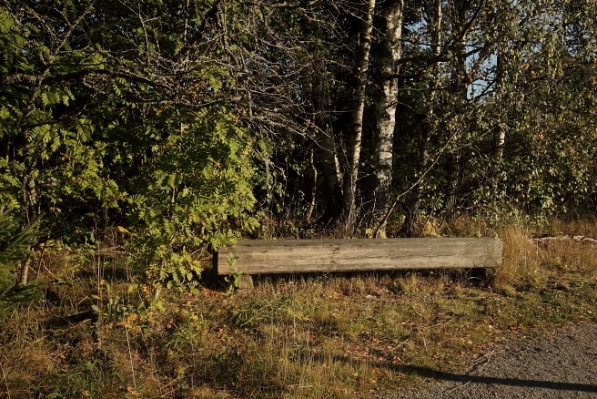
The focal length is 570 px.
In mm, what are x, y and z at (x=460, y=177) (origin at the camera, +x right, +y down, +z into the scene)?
(2859, -395, 9798)

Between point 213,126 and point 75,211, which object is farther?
point 75,211

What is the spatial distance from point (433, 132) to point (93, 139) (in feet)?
16.8

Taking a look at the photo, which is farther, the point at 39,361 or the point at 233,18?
the point at 233,18

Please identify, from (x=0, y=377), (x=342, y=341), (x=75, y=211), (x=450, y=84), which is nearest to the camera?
(x=0, y=377)

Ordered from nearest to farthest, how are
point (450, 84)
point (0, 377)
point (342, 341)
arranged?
point (0, 377) < point (342, 341) < point (450, 84)

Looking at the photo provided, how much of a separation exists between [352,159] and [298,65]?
228cm

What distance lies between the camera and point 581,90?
29.1 feet

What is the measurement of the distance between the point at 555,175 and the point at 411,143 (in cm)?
249

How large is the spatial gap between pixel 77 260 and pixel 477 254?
4991 mm

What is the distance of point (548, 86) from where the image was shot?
8528mm

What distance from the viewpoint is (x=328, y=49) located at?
822cm

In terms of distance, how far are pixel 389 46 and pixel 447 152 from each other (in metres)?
1.93

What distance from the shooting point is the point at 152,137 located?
18.8 feet

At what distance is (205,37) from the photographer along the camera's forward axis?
602 cm

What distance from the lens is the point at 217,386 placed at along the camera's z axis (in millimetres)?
4645

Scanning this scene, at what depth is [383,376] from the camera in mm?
4802

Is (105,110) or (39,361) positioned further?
(105,110)

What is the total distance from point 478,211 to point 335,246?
11.5 feet

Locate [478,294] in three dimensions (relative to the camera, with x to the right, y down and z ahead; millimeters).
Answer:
(2363, 1249, 7224)

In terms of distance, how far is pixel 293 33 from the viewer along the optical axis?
772cm

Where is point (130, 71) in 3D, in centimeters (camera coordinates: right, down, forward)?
(-153, -117, 540)

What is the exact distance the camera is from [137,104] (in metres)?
5.70
